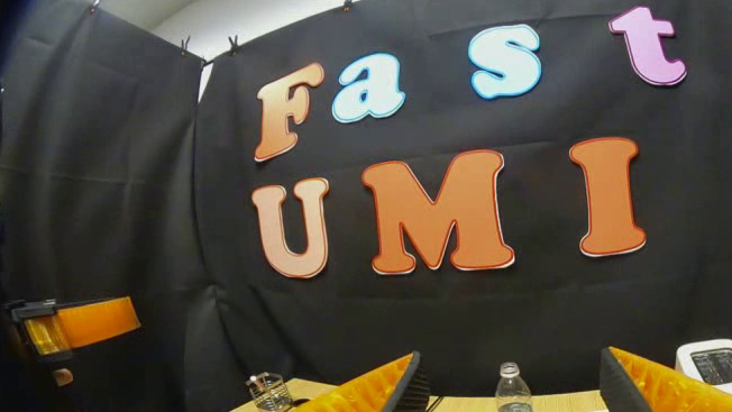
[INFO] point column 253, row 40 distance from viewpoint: 116.1 cm.
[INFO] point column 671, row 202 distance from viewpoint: 56.9 cm.
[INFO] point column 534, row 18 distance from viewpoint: 74.9 cm.
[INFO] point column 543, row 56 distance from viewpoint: 73.3 cm.
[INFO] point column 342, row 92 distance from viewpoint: 98.4 cm.
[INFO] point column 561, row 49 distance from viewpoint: 71.2 cm.
